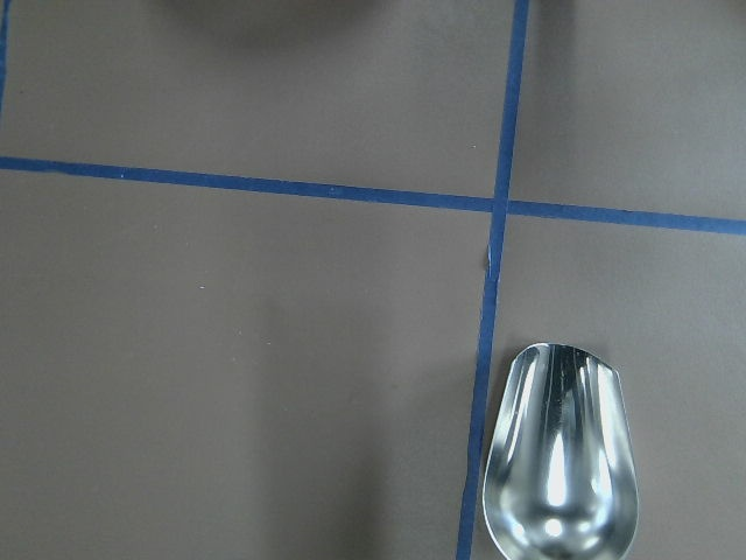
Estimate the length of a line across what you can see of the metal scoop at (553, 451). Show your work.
True size ≈ 9.4 cm
Endpoints: (490, 451), (631, 451)
Size in the image = 631 − 490 = 141 px
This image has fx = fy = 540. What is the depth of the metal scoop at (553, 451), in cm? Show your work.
Depth = focal length × true size / size in the image = 540 × 9.4 / 141 = 36.0 cm
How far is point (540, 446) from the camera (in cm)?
36.7
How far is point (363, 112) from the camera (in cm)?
40.2
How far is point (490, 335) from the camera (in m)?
0.390
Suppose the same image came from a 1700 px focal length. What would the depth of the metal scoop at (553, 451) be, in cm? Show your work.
Depth = focal length × true size / size in the image = 1700 × 9.4 / 141 = 113.3 cm
